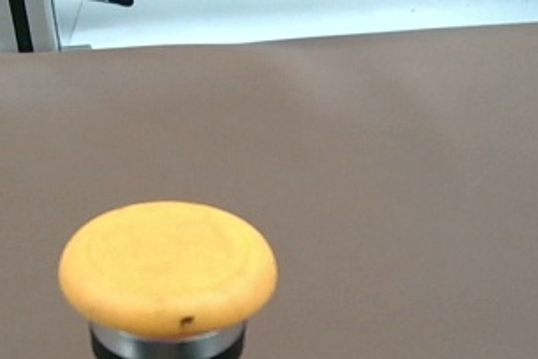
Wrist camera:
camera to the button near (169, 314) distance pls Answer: Approx. 11.1 cm.
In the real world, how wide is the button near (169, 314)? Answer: Approx. 3.8 cm.
